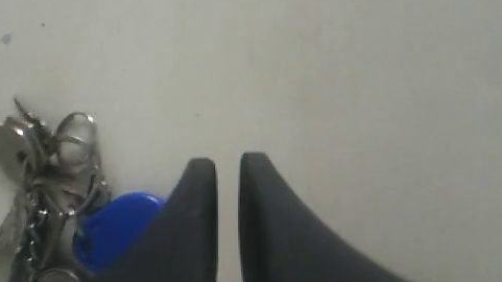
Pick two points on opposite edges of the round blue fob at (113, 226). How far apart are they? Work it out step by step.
True span ≈ 3.3 cm
Edges: (79, 261), (146, 193)
Span in the image = √((146 − 79)² + (261 − 193)²) = 95 px
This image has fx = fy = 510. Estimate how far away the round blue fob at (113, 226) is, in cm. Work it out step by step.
Distance = focal length × true span ÷ span in the image = 510 × 3.3 ÷ 95 = 17.7 cm
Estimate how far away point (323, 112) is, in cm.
15.1
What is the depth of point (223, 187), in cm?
16.0
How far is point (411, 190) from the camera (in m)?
0.140
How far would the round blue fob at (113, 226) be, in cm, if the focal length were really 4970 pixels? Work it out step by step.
Distance = focal length × true span ÷ span in the image = 4970 × 3.3 ÷ 95 = 172.6 cm
